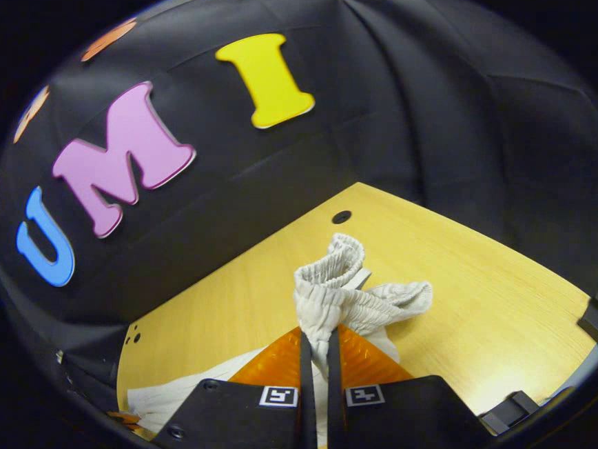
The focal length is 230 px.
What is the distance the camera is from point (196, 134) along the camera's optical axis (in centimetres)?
41.2

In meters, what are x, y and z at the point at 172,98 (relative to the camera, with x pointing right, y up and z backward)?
(-0.274, 0.303, -0.338)

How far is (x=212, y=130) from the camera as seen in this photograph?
422 millimetres

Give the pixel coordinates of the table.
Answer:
(495, 323)

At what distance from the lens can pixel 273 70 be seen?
38.1 centimetres

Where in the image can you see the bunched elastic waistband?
(333, 282)

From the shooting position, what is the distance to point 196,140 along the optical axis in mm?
419

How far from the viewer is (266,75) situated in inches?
15.15

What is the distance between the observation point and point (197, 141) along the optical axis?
42.1 centimetres

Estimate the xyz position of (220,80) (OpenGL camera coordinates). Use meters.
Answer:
(-0.179, 0.354, -0.360)

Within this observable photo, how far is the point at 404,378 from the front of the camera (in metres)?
0.063

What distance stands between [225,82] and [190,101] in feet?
0.287

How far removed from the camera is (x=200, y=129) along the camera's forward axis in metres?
0.408
